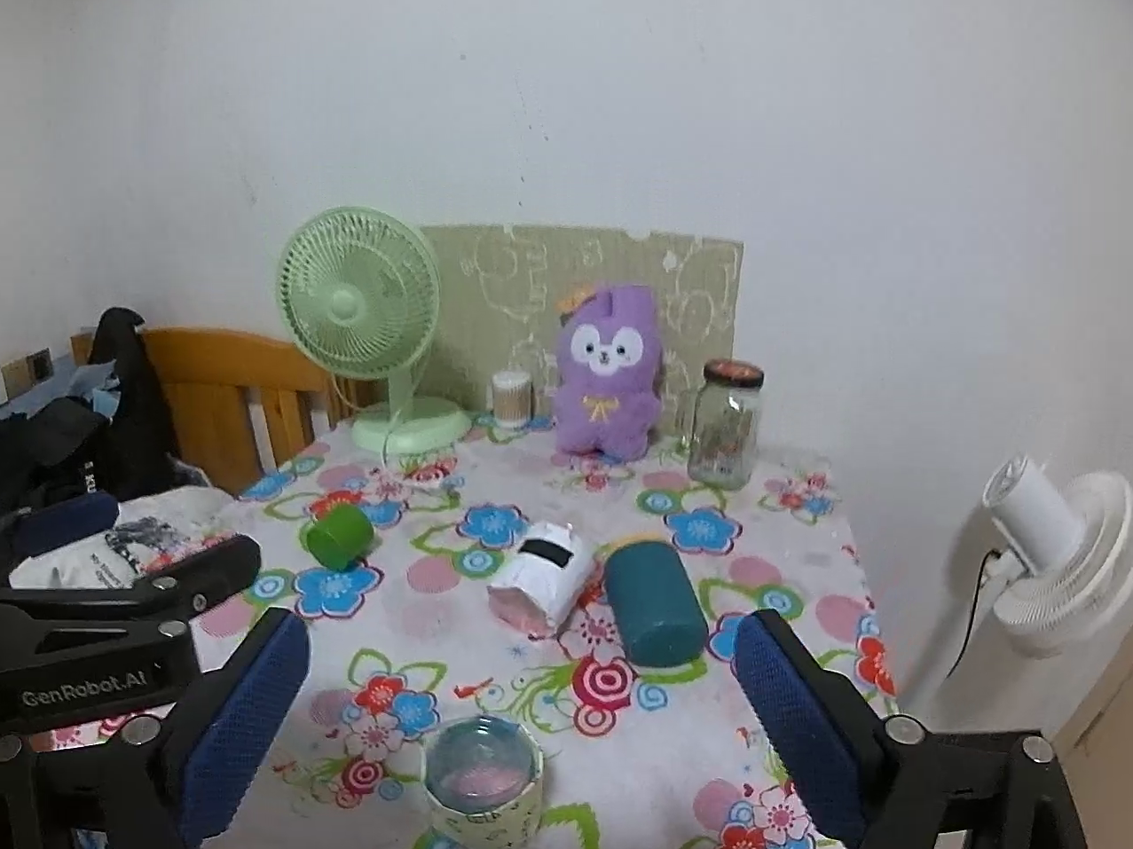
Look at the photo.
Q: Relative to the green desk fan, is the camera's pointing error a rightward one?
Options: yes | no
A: yes
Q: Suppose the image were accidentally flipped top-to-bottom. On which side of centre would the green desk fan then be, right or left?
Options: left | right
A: left
